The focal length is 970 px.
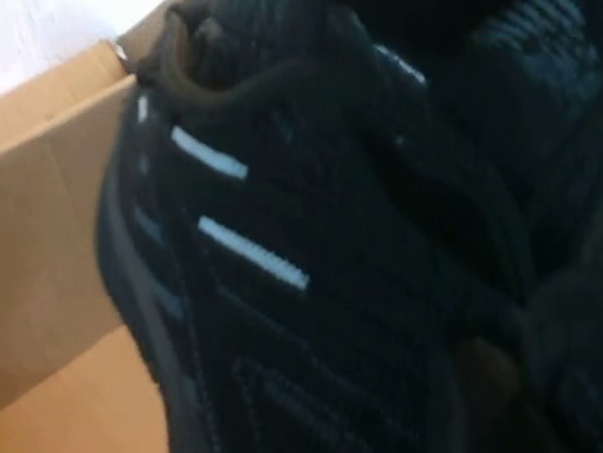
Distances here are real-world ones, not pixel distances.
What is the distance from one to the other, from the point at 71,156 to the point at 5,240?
48 millimetres

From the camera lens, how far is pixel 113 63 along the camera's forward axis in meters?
0.640

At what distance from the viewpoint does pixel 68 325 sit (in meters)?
0.484

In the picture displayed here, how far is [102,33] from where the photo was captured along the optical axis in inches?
25.08

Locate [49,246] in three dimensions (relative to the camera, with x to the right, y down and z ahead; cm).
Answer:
(-11.9, 1.0, 45.3)

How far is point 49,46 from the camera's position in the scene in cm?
61.2

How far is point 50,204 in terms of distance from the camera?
44.2 centimetres

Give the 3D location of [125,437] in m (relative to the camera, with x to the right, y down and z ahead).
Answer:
(-0.082, 0.099, 0.455)

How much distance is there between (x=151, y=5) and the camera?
65.5cm

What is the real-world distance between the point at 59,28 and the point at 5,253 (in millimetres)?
225

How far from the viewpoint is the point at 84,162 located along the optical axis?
17.51 inches

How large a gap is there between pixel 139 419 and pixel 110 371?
0.038 metres

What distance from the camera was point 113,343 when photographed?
50.1 cm

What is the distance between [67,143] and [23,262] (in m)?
0.061

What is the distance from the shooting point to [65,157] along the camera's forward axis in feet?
1.428

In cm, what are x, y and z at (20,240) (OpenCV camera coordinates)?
(-12.9, 0.6, 43.8)
